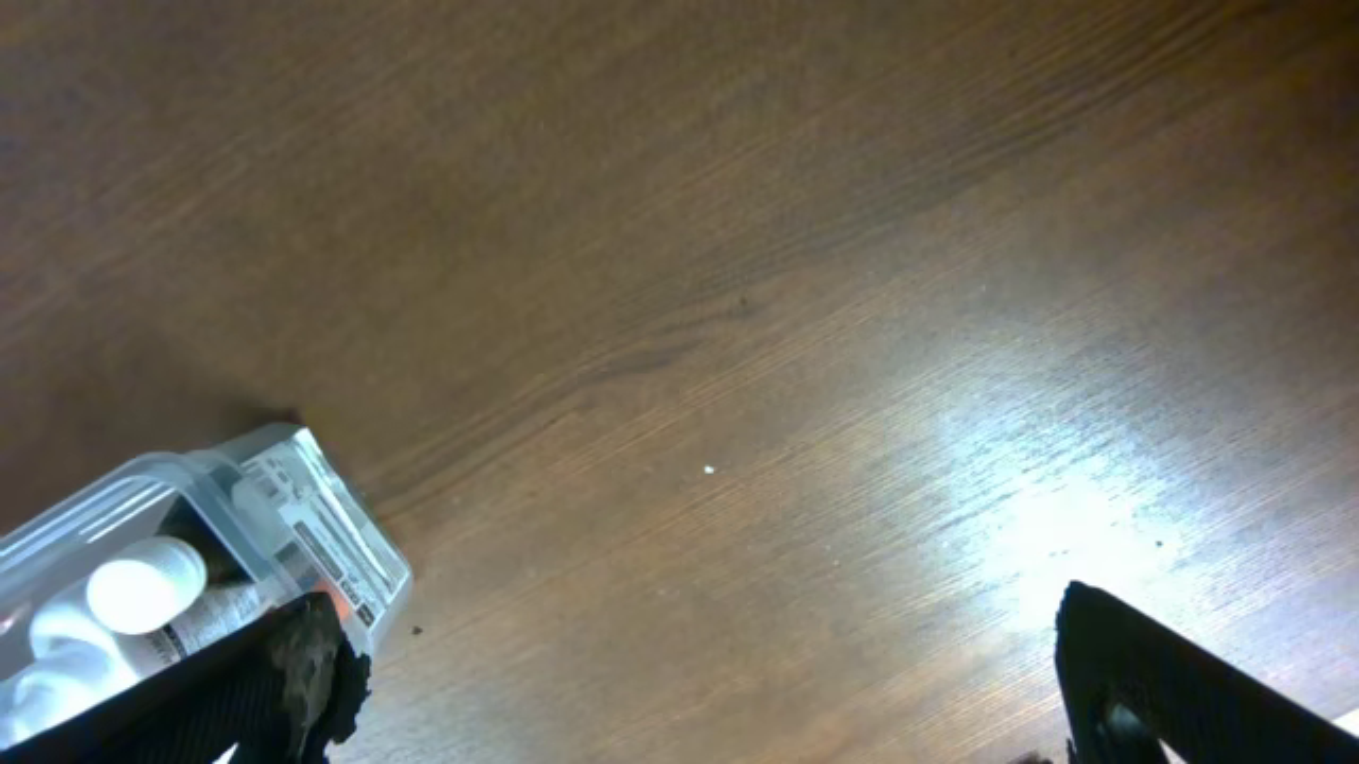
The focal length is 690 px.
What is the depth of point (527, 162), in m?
0.32
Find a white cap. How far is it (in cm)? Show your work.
Position in the image: (149, 582)
Edge pixels: (123, 550), (171, 619)
Apparent size = sqrt((171 - 123)^2 + (619 - 550)^2) = 84 px
Real size ≈ 3.0 cm
Distance from the camera = focal length * real size / apparent size = 690 * 3.0 / 84 = 24.6 cm
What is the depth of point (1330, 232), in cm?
33.5
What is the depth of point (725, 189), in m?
0.33
